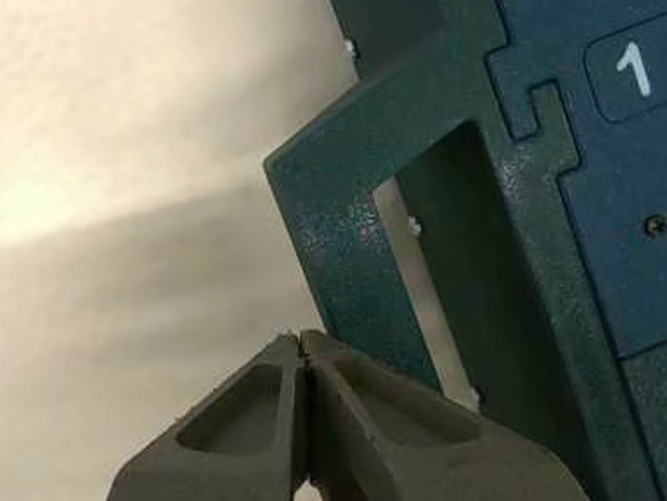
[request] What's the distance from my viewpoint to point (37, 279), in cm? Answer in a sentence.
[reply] The depth is 22.7 centimetres.
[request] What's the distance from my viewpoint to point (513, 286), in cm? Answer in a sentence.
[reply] The depth is 15.2 centimetres.
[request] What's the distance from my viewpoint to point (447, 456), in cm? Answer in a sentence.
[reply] The depth is 8.8 centimetres.
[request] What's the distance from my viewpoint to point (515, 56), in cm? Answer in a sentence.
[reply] The depth is 13.8 centimetres.
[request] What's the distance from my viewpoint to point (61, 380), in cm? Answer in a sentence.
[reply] The depth is 23.4 centimetres.
